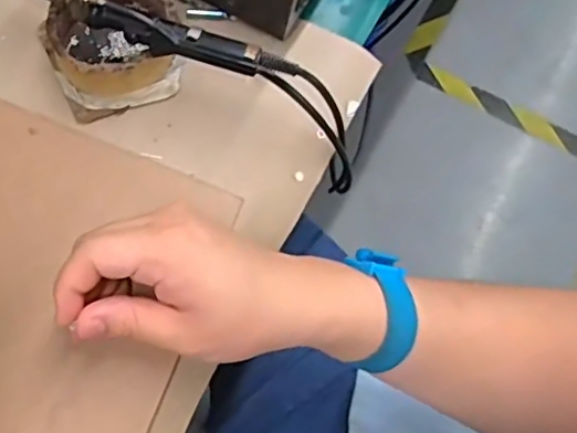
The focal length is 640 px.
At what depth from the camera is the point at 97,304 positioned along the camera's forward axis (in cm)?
33.3

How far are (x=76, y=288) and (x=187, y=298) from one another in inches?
2.30

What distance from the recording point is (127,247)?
1.065ft

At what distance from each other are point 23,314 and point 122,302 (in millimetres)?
82

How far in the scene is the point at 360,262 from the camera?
1.330 ft

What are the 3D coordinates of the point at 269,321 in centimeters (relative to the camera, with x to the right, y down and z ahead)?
(-1.3, 5.7, 35.7)

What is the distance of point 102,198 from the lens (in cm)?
40.5

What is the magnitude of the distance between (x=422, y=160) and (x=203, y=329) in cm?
105.2

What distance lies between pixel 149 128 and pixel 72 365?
16.2 centimetres

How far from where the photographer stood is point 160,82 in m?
0.430

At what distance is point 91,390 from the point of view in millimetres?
376

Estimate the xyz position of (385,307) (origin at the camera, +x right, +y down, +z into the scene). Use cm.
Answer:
(5.0, 5.0, 38.7)

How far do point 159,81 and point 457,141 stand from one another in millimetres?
995

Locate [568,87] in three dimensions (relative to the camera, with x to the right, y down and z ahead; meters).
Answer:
(0.597, -0.291, 1.566)

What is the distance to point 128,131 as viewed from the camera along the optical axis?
0.422 meters

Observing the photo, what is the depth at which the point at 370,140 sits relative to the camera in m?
1.336

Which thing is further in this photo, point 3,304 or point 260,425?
point 260,425

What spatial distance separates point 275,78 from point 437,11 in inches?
44.13

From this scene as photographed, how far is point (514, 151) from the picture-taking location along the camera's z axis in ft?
4.363
